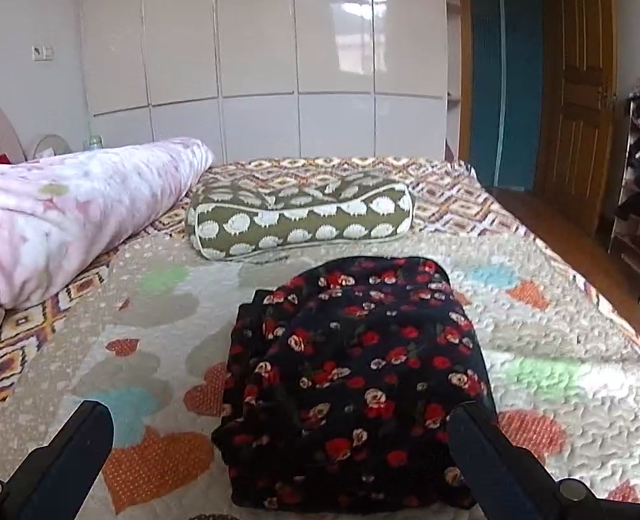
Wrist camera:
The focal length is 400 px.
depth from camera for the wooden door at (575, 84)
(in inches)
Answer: about 91.9 inches
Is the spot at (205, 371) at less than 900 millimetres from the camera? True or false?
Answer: true
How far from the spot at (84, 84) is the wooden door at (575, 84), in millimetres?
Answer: about 3399 millimetres
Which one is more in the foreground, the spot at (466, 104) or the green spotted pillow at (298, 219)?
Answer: the green spotted pillow at (298, 219)
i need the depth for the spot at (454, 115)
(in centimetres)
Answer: about 266.0 centimetres
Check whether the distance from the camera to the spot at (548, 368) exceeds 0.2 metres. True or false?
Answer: true
